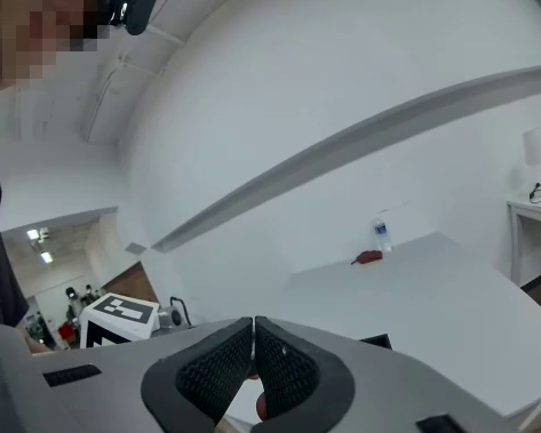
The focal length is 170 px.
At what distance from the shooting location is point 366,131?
858 millimetres

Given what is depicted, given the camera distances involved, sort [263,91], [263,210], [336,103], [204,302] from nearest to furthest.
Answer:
[336,103]
[263,91]
[263,210]
[204,302]

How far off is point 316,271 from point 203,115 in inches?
51.00

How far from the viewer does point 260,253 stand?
1.24 metres

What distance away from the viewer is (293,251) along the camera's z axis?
1.14 m

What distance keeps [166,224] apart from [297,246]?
120.1 centimetres

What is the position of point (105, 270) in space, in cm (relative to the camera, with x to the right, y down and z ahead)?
(-390.6, 121.3, 289.8)

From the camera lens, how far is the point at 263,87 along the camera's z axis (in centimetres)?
89.1

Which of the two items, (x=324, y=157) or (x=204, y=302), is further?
(x=204, y=302)

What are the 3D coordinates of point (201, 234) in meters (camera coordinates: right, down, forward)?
(-0.607, 0.157, 1.444)

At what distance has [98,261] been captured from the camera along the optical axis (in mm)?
3026

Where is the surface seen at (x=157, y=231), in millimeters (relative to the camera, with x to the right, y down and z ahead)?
(-1149, 134, 1527)

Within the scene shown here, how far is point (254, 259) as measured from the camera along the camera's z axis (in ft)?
4.17

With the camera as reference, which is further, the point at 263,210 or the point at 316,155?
the point at 263,210

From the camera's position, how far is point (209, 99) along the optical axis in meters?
1.04

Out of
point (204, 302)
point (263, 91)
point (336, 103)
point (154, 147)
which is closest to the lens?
point (336, 103)

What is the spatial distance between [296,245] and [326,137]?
0.66 metres

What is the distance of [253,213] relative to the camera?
1207 millimetres

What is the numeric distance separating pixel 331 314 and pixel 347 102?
0.95 m

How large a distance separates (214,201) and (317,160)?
71.3 centimetres

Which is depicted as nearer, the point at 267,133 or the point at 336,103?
the point at 336,103

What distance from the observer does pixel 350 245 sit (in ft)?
3.27

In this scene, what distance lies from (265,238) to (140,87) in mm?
1974
